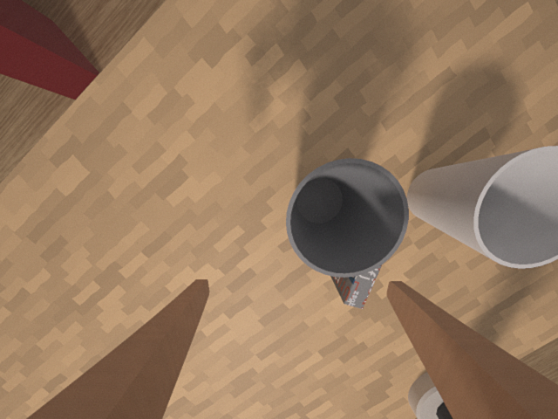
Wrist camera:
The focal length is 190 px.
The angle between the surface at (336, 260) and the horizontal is 82°.
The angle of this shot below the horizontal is 79°.
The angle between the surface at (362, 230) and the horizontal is 82°.
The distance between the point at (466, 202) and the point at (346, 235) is 88mm.
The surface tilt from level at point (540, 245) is 81°.
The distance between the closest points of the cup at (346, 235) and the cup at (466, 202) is 47mm.
